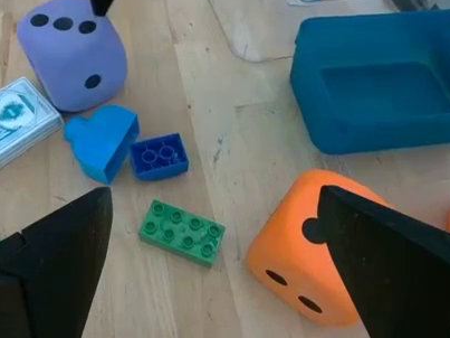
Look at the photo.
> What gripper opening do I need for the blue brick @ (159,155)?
49 millimetres
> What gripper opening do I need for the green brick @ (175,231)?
33 millimetres
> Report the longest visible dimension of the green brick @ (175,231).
62 millimetres
